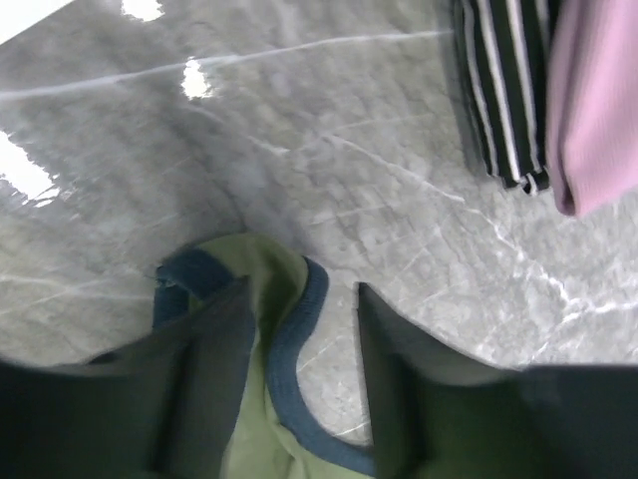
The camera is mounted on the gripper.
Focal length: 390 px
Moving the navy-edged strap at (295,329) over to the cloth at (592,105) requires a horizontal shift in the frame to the right.
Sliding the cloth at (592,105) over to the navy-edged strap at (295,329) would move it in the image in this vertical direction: down.
